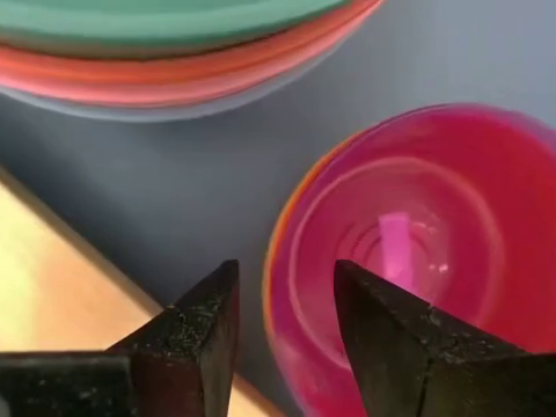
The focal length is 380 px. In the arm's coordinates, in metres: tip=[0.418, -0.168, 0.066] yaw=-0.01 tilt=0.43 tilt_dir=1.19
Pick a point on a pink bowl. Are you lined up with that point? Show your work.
Pink bowl: at (456, 198)
Going straight down, the gripper lands at: (255, 262)
Error right in the picture ≈ 0.065 m
Error up in the picture ≈ 0.025 m
Picture right, in the arm's axes = (cos(yaw), sin(yaw)) = (cos(-0.01), sin(-0.01)) = (1.000, -0.010)
Picture up, in the arm's axes = (-sin(yaw), cos(yaw)) = (0.010, 1.000)
Move = error right · picture right + error up · picture up = 0.065 · (1.000, -0.010) + 0.025 · (0.010, 1.000) = (0.065, 0.024) m
New position = tip + move = (0.418, -0.168) + (0.065, 0.024) = (0.483, -0.144) m
Distance to move = √(0.065² + 0.024²) = 0.069 m
Lined up (within 0.02 m)? 0.069 ≥ 0.02, so no
